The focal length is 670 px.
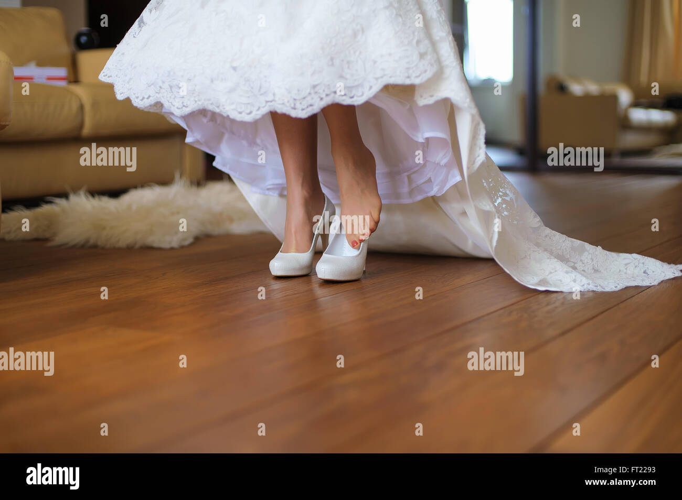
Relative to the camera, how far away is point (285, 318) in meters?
1.01

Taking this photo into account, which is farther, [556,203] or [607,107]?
[607,107]

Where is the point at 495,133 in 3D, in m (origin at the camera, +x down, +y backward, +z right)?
(-1.38, -7.91, 1.83)

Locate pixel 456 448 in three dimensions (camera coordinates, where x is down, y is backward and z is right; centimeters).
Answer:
(18, -59, 10)

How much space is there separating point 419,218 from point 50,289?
76 cm

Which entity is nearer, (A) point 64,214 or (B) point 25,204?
(A) point 64,214

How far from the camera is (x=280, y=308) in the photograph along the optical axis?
108 cm

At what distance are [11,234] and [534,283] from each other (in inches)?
57.2

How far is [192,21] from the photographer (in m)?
1.18

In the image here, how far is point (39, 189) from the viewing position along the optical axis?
7.80 feet

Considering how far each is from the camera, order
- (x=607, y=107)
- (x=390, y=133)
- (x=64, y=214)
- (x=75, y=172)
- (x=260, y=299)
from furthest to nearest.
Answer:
(x=607, y=107) → (x=75, y=172) → (x=64, y=214) → (x=390, y=133) → (x=260, y=299)

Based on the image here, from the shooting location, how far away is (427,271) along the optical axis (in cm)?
136

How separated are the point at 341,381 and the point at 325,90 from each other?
1.60 ft

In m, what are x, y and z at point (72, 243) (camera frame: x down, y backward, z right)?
(-0.02, -1.76, -0.71)

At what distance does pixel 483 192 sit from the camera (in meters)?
1.26

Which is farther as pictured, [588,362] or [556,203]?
[556,203]

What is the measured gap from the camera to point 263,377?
765mm

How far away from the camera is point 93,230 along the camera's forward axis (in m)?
1.80

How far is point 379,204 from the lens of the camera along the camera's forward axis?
49.4 inches

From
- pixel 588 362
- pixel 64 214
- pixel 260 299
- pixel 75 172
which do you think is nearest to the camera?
pixel 588 362

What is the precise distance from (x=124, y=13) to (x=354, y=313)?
4117mm

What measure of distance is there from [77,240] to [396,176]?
0.89m

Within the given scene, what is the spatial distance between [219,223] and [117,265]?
22.5 inches
